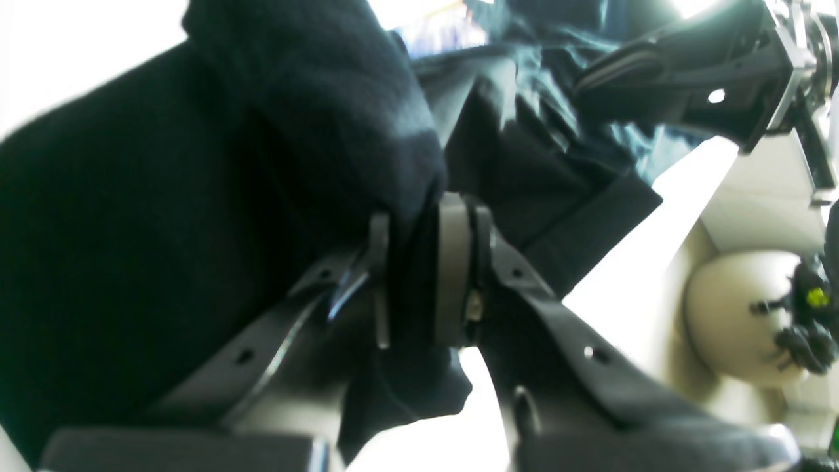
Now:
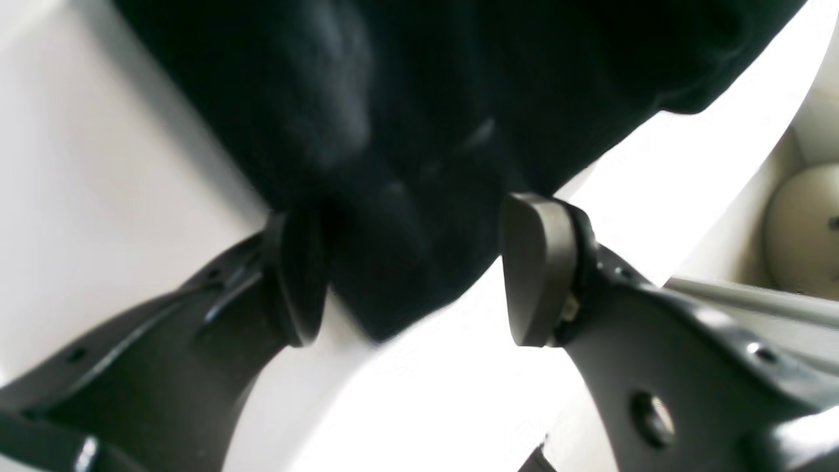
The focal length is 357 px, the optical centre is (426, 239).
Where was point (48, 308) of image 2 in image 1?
out of view
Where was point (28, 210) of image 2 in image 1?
out of view
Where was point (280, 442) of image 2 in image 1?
out of view
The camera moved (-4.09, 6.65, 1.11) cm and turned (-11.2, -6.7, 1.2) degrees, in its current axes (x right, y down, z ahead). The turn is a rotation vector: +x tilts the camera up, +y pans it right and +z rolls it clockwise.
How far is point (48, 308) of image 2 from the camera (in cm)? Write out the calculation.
In image 1: out of view, so can't triangulate
Depth ≈ 12.0 cm
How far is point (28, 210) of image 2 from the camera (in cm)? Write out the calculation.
In image 1: out of view, so can't triangulate
Depth ≈ 11.6 cm
